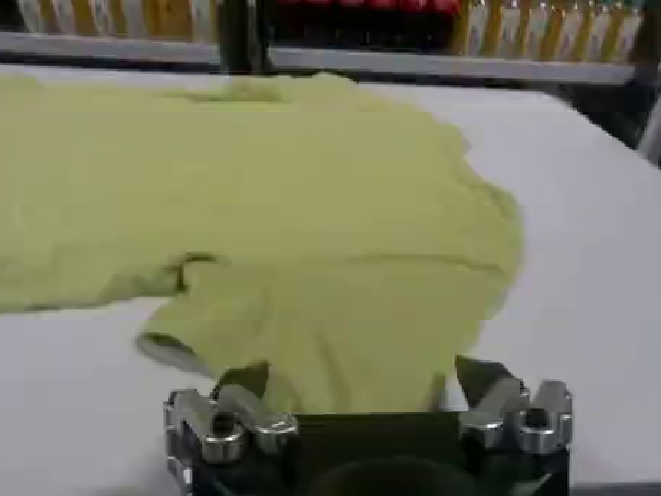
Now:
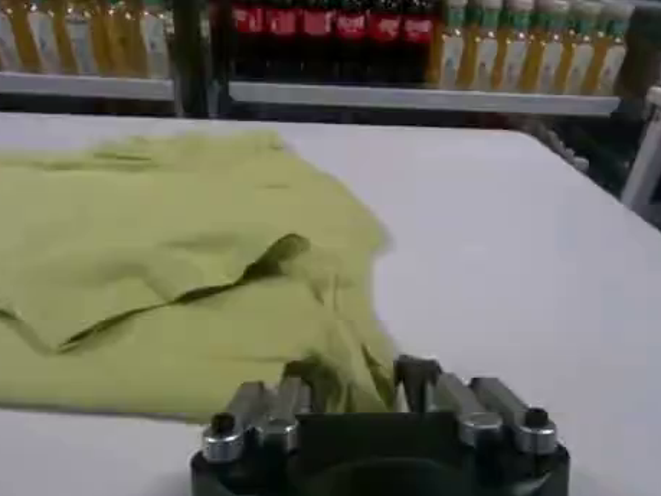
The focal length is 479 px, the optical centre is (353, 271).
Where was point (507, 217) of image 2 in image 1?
[537, 157]
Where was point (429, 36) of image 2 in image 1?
[457, 5]
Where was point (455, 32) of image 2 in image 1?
[481, 2]
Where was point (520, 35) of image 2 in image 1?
[542, 5]
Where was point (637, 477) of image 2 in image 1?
[634, 312]
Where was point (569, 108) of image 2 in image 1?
[586, 75]
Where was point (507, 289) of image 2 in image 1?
[540, 205]
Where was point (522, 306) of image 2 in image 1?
[551, 216]
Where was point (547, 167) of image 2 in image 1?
[569, 121]
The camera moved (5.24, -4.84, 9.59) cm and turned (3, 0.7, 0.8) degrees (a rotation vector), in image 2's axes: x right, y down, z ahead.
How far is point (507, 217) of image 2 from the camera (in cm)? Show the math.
Match in image 1: (537, 157)
Lens distortion: small
Corrected for the turn = (537, 157) rotated by (-3, -0.7, -0.8) degrees = (527, 181)
Disparity in y = 181 - 217 = -36 px
Pixels from centre = 181 - 271 = -90 px
Depth = (focal length * move down - pixels from centre * move ahead) / disparity = (479 * (-4.84) - (-90) * 9.59) / (-36) = (-2318.36 - (-863.1)) / (-36) = -1455.26 / (-36) = 40.4 cm
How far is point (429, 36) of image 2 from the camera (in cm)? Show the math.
Match in image 1: (457, 5)
Lens distortion: small
Corrected for the turn = (457, 5) rotated by (-3, -0.7, -0.8) degrees = (445, 36)
Disparity in x = 445 - 429 = 16 px
Pixels from centre = 445 - 353 = 92 px
Depth = (focal length * move right - pixels from centre * move ahead) / disparity = (479 * 5.24 - 92 * 9.59) / 16 = (2509.96 - 882.28) / 16 = 1627.68 / 16 = 101.7 cm
